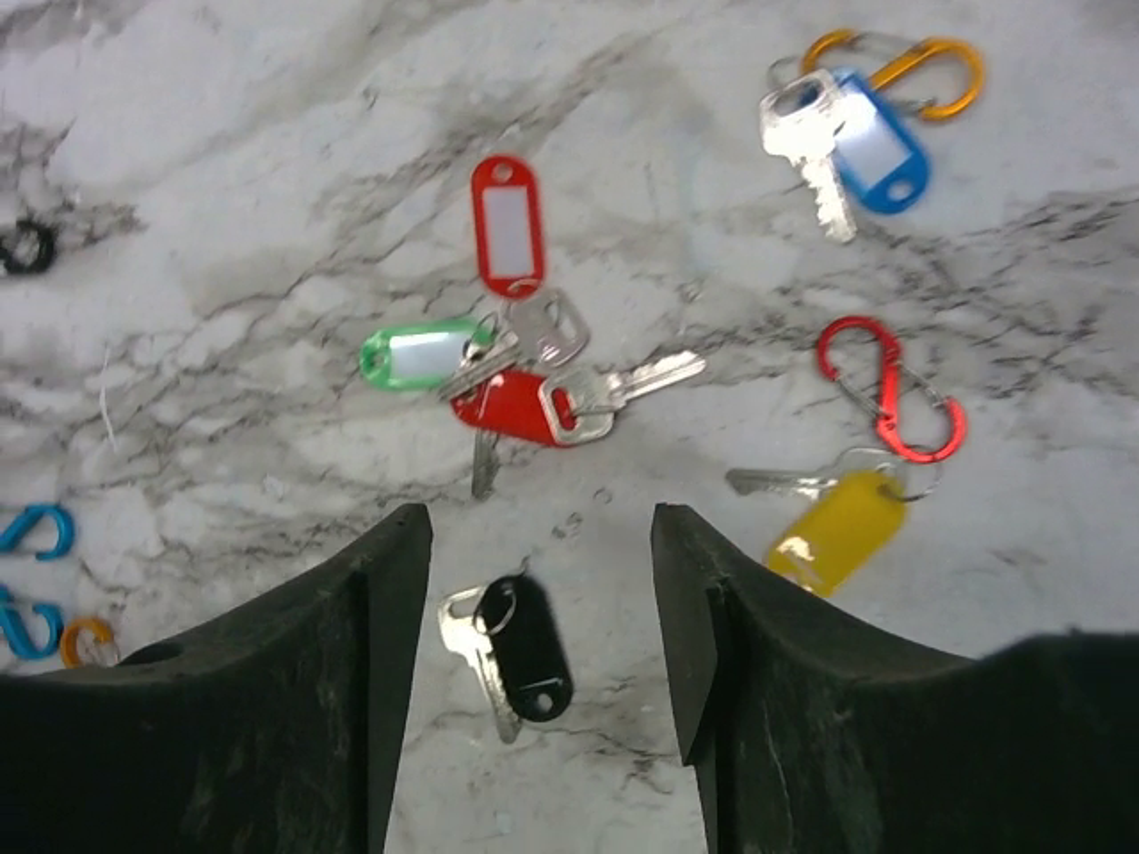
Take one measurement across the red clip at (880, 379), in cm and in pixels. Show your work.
Real span ≈ 5.2 cm
Endpoints: (829, 325), (951, 454)
Span in the image = √((951 − 829)² + (454 − 325)²) = 178 px
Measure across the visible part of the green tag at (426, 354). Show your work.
Real span ≈ 2.2 cm
Endpoints: (422, 325), (431, 386)
Span in the image = √((431 − 422)² + (386 − 325)²) = 62 px
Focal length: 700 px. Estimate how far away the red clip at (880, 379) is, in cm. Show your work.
Depth = focal length × real span / span in the image = 700 × 5.2 / 178 = 20.4 cm
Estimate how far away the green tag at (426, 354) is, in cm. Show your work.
Depth = focal length × real span / span in the image = 700 × 2.2 / 62 = 24.8 cm
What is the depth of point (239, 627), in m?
0.083
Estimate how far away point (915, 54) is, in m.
0.208
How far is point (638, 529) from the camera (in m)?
0.225
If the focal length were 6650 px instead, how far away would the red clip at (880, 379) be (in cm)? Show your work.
Depth = focal length × real span / span in the image = 6650 × 5.2 / 178 = 194.3 cm
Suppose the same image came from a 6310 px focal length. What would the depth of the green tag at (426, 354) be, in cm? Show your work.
Depth = focal length × real span / span in the image = 6310 × 2.2 / 62 = 223.9 cm
